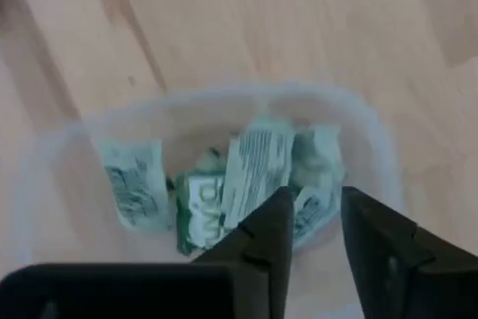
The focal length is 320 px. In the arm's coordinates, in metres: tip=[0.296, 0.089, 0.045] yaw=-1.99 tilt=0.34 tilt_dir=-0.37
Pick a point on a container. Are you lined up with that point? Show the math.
Container: at (69, 230)
Spot straight below the gripper: (309, 180)
Gap right in the image ~ -0.128 m
Gap up in the image ~ -0.031 m
Image right, in the arm's axes = (cos(yaw), sin(yaw)) = (cos(-1.99), sin(-1.99)) = (-0.407, -0.913)
Image up, in the arm's axes = (-sin(yaw), cos(yaw)) = (0.913, -0.407)
Move = gap right * image right + gap up * image up = -0.128 * (-0.407, -0.913) + (-0.031) * (0.913, -0.407) = (0.024, 0.129) m
Goal = tip + move = (0.296, 0.089) + (0.024, 0.129) = (0.320, 0.218) m
Length of the move = sqrt(0.024**2 + 0.129**2) = 0.131 m
Lined up (within 0.02 m)? 0.131 >= 0.02, so no
